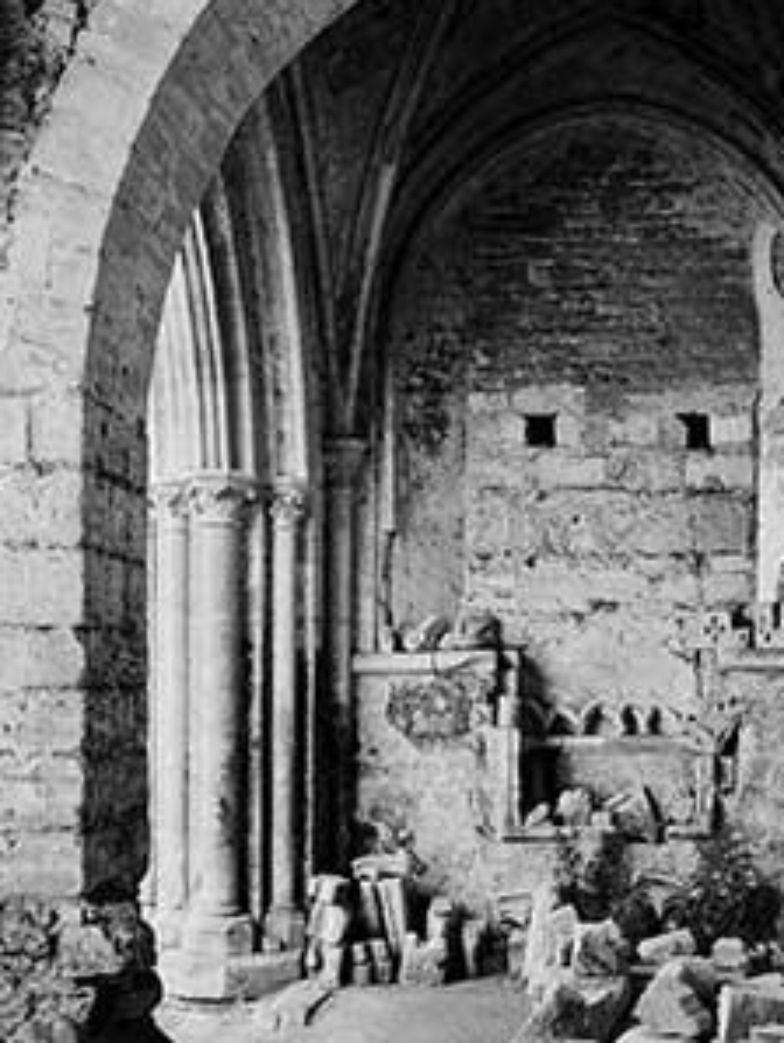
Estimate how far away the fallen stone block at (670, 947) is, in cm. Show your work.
Edge pixels: (637, 956), (695, 940)
Actual size ≈ 32.7 cm
Apparent size = √((695 - 637)² + (956 - 940)²) = 60 px
Focal length ≈ 1540 px
Distance = focal length · actual size / apparent size = 1540 · 32.7 / 60 = 839.3 cm
